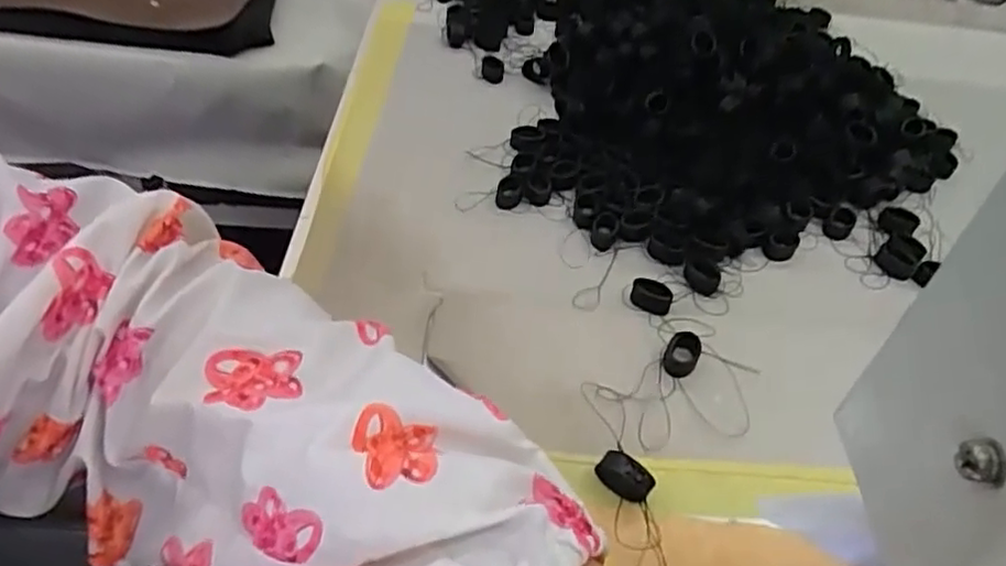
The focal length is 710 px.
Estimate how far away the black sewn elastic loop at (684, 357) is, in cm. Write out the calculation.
Opposite edges: (681, 331), (681, 378)
Actual span ≈ 2.1 cm
Span in pixels = 378 - 331 = 47 px
Distance = focal length × actual span / span in pixels = 710 × 2.1 / 47 = 31.7 cm
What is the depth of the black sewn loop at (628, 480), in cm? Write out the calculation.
Opposite edges: (600, 458), (648, 495)
Actual span ≈ 2.3 cm
Span in pixels = √((648 - 600)² + (495 - 458)²) = 61 px
Distance = focal length × actual span / span in pixels = 710 × 2.3 / 61 = 26.8 cm
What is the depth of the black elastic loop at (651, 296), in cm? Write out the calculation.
Opposite edges: (631, 289), (672, 303)
Actual span ≈ 2.1 cm
Span in pixels = √((672 - 631)² + (303 - 289)²) = 43 px
Distance = focal length × actual span / span in pixels = 710 × 2.1 / 43 = 34.7 cm
